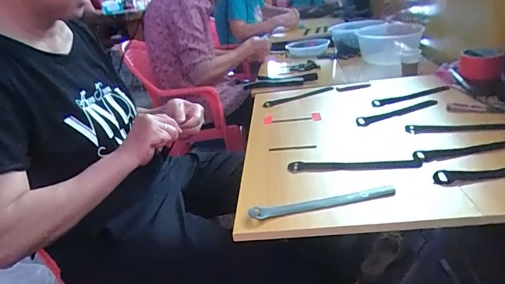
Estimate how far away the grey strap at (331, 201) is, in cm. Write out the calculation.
Edges: (248, 214), (396, 191)
Actual size ≈ 19.7 cm
Size in the image = sqrt((396 - 248)^2 + (214 - 191)^2) = 150 px
Focal length ≈ 370 px
Distance from the camera = focal length * actual size / size in the image = 370 * 19.7 / 150 = 48.6 cm
